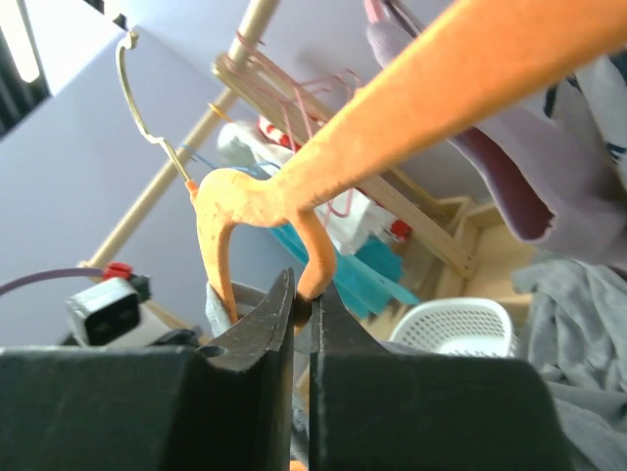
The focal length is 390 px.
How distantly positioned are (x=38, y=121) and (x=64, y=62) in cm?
29.0

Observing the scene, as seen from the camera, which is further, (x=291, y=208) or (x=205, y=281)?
(x=205, y=281)

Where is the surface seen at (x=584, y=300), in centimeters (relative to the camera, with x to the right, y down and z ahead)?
(30.6, 7.8, 44.3)

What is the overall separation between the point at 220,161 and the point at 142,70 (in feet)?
1.29

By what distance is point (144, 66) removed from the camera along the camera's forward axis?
939 mm

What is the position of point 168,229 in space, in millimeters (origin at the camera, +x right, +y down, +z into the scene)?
(-339, -10, 852)

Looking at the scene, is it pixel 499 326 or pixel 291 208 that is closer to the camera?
pixel 291 208

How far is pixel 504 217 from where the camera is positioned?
0.32 metres

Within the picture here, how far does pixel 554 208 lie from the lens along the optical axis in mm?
305

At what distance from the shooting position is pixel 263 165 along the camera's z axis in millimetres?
638

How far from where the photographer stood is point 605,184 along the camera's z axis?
36.5cm

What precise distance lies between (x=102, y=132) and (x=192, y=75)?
26.8 cm

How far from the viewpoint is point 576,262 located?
0.48m

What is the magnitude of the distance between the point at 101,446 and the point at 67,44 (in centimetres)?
131.9

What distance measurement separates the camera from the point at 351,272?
0.79m

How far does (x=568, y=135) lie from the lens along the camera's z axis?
0.34m

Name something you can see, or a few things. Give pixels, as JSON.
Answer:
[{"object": "metal hook", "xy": [130, 101]}]

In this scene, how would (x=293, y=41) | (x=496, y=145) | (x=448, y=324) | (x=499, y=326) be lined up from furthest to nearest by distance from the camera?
1. (x=293, y=41)
2. (x=448, y=324)
3. (x=499, y=326)
4. (x=496, y=145)
